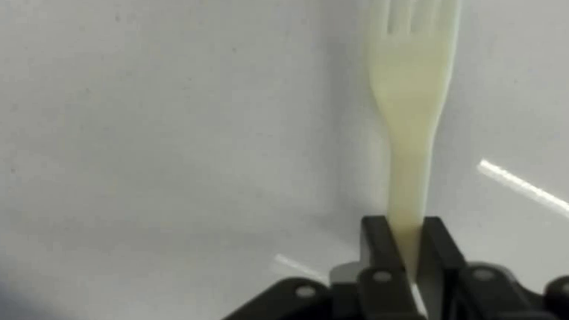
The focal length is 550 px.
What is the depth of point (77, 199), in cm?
18.1
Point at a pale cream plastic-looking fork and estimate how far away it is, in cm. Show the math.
Location: (412, 89)
Edge pixels: (370, 87), (446, 94)
Size in pixels = √((446 − 370)² + (94 − 87)²) = 76 px
Real size ≈ 2.1 cm
Depth = focal length × real size / size in pixels = 550 × 2.1 / 76 = 15.2 cm
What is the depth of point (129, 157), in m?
0.176
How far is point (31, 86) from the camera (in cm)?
16.8
